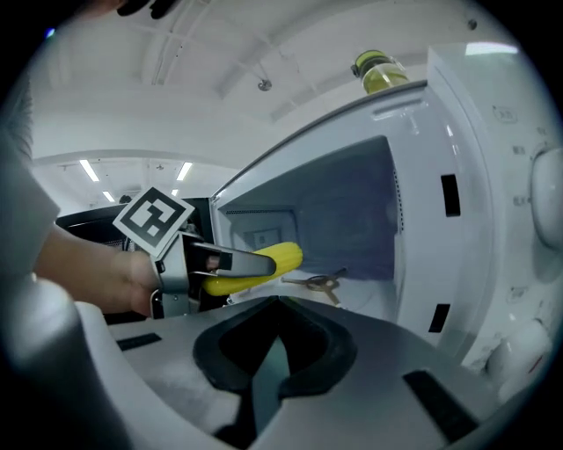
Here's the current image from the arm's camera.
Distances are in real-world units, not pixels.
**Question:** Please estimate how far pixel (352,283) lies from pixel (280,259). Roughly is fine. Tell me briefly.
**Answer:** The distance from pixel (352,283) to pixel (280,259) is 16 centimetres.

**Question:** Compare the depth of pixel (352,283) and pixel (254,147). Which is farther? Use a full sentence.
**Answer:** Comparing pixel (352,283) with pixel (254,147), the object at greater depth is pixel (254,147).

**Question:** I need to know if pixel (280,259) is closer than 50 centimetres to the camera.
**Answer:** Yes

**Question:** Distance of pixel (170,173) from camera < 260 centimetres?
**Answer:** No

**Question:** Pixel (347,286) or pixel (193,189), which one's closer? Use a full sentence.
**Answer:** Comparing how far pixel (193,189) and pixel (347,286) are from the camera, the nearer is pixel (347,286).

